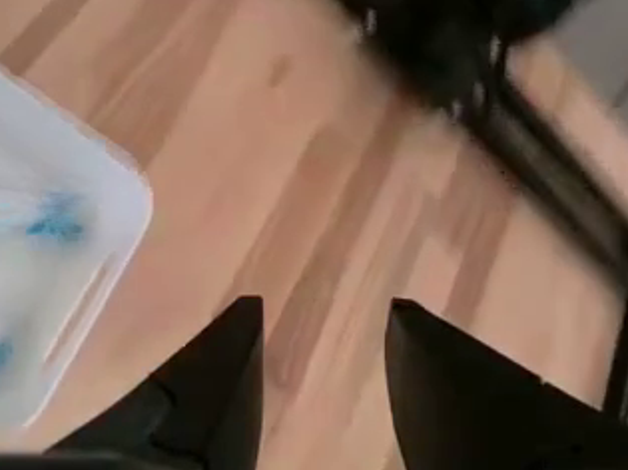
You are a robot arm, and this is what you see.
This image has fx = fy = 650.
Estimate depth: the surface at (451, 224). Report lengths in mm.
Somewhere near 559 millimetres.
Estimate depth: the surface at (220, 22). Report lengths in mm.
Somewhere near 446 millimetres.
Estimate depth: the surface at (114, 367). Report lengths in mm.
Somewhere near 367 millimetres.
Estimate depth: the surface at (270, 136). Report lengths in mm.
Somewhere near 457 millimetres.
